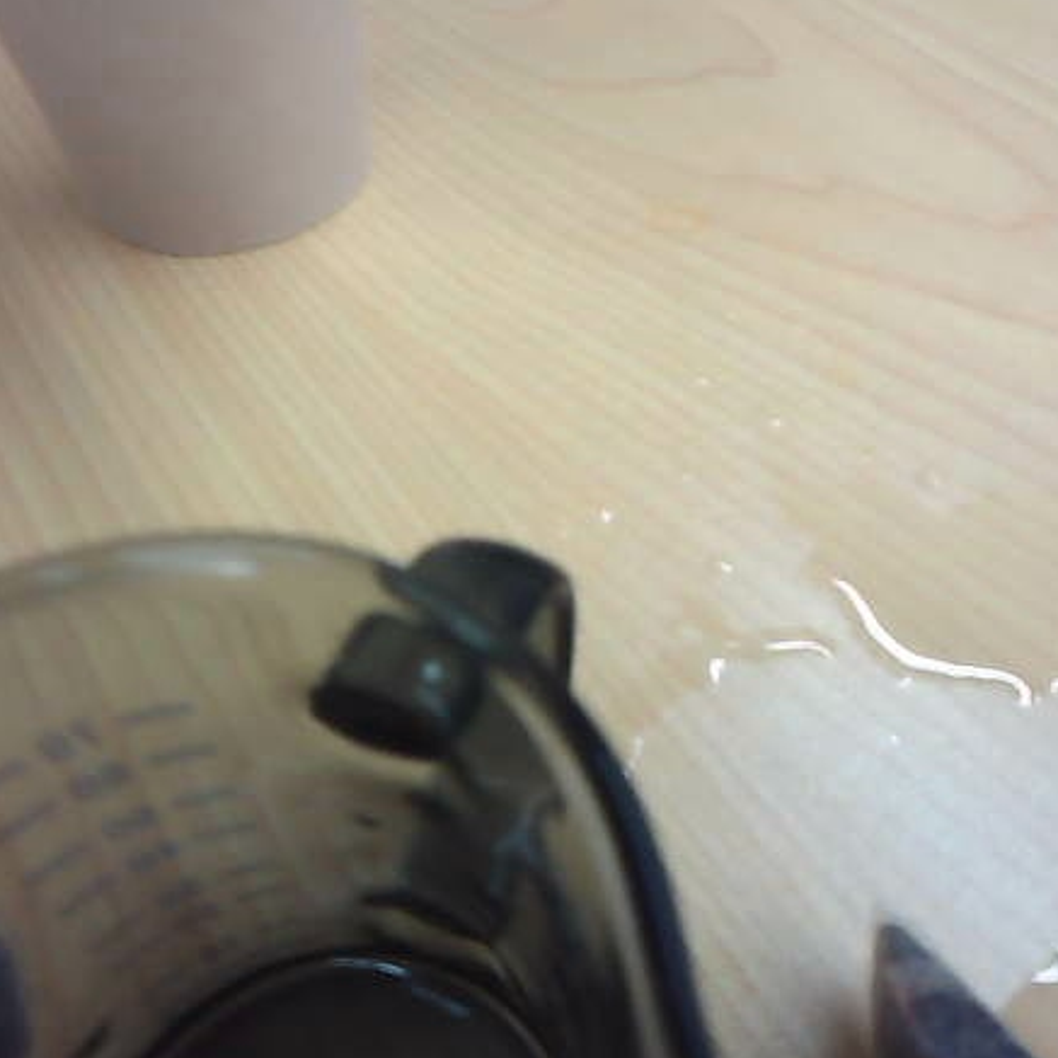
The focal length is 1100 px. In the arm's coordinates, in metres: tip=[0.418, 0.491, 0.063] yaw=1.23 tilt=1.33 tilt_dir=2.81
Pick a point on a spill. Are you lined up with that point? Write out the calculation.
Spill: at (916, 768)
Going straight down, the gripper lands at: (458, 1019)
Offset right in the image ~ 0.049 m
Offset up in the image ~ 0.026 m
Image right, in the arm's axes = (cos(yaw), sin(yaw)) = (cos(1.23), sin(1.23)) = (0.334, 0.942)
Image up, in the arm's axes = (-sin(yaw), cos(yaw)) = (-0.942, 0.334)
Move = offset right * image right + offset up * image up = 0.049 * (0.334, 0.942) + 0.026 * (-0.942, 0.334) = (-0.008, 0.055) m
Target = tip + move = (0.418, 0.491) + (-0.008, 0.055) = (0.410, 0.546) m
Length of the move = sqrt((-0.008)**2 + 0.055**2) = 0.056 m
Lined up (within 0.02 m)? 0.056 >= 0.02, so no
